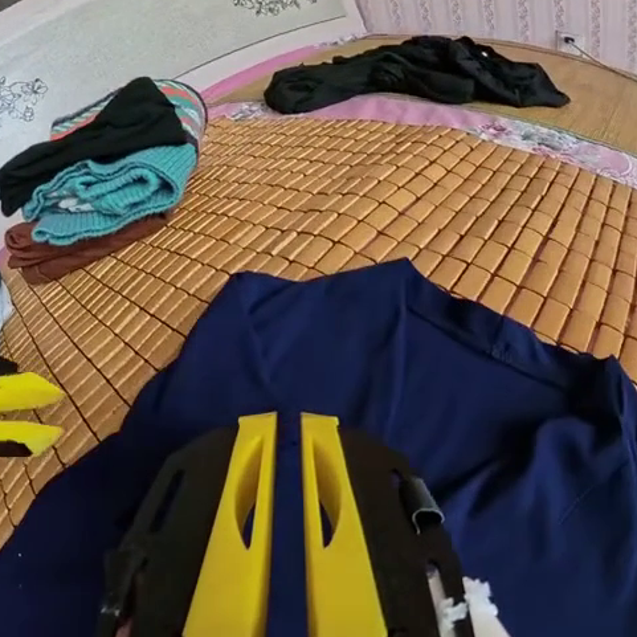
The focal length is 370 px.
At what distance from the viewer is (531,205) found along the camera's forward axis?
376 mm

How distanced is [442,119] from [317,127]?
0.690ft

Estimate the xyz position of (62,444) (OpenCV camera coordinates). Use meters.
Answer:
(-0.236, 0.104, 0.277)

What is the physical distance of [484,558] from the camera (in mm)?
169

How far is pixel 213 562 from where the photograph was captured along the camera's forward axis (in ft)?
0.19

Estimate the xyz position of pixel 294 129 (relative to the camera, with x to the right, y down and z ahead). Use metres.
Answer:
(-0.037, -0.348, 0.652)

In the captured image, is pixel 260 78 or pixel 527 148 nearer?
pixel 527 148

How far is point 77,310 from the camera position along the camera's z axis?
42.8 cm

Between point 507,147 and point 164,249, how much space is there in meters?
0.49

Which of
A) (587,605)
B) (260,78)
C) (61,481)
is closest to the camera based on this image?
(587,605)

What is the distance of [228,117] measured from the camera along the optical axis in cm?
83.7

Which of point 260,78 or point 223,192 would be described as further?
point 260,78

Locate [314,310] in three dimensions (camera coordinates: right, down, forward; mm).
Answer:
(-3, -7, 299)

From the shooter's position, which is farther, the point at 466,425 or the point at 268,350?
the point at 268,350

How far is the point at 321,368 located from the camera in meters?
0.27

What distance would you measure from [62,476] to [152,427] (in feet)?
0.31

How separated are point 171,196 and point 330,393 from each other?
0.34 metres

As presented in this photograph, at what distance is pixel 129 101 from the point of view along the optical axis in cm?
46.0

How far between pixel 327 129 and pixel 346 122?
0.04 meters

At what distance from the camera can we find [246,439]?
0.10m

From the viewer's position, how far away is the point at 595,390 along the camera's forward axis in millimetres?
212

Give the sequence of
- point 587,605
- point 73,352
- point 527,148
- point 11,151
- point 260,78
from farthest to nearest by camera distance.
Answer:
1. point 260,78
2. point 11,151
3. point 527,148
4. point 73,352
5. point 587,605

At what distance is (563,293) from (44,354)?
0.55 meters
